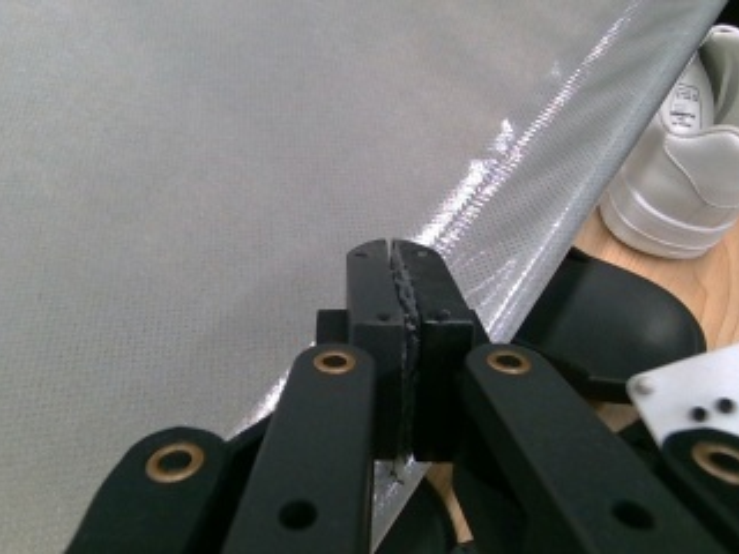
Determine whether the surface at [723, 215] is located at a distance greater than 54 centimeters from the camera.
No.
In the actual world, the surface at [723, 215] is how far from the surface at [670, 398]?
21.8 centimeters.
Along the viewing direction, how far away is the surface at [723, 81]?
37.4 centimeters.
Camera distance of the surface at [601, 123]?
14.7 centimeters.
Measure the straight-line distance from the surface at [601, 123] to the surface at [557, 421].
11.3 centimeters.
Along the viewing direction, how far away is the surface at [670, 398]?
16.9 centimeters.
